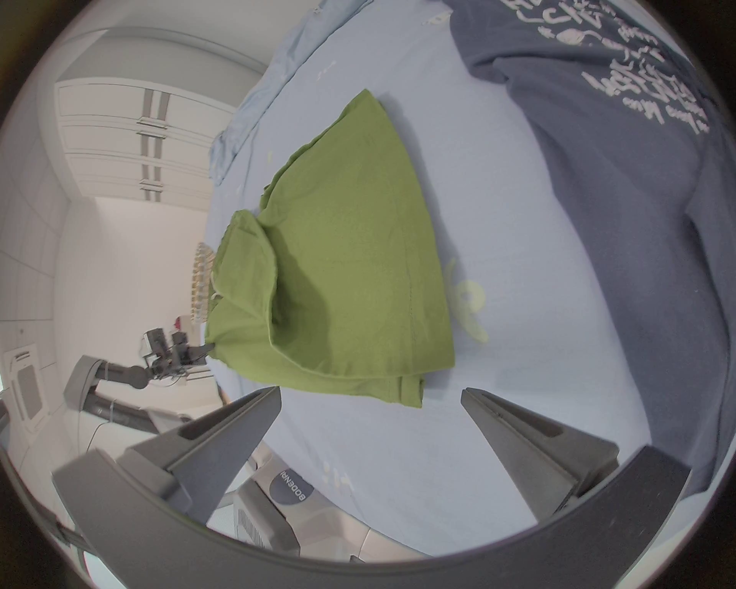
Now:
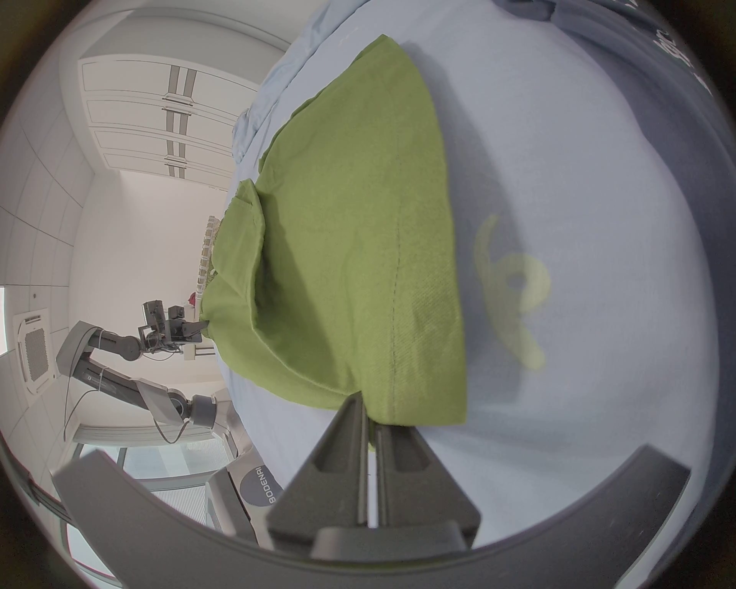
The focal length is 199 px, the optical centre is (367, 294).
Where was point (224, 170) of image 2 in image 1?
[201, 191]
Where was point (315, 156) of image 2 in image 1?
[322, 204]
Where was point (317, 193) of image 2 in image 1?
[328, 237]
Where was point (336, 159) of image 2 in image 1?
[342, 211]
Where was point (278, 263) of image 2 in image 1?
[296, 290]
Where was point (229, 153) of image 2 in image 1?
[205, 174]
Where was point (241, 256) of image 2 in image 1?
[255, 284]
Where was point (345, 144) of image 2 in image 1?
[348, 199]
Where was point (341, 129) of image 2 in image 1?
[343, 185]
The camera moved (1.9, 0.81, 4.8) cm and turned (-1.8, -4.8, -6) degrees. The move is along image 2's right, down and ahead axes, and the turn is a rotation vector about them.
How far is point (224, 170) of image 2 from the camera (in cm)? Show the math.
Same point in image 1: (201, 191)
Lens distortion: too large to triangulate
Depth by eye ≈ 148.9 cm
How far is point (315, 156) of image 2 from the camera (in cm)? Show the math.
Same point in image 1: (322, 204)
Lens distortion: too large to triangulate
Depth by eye ≈ 12.4 cm
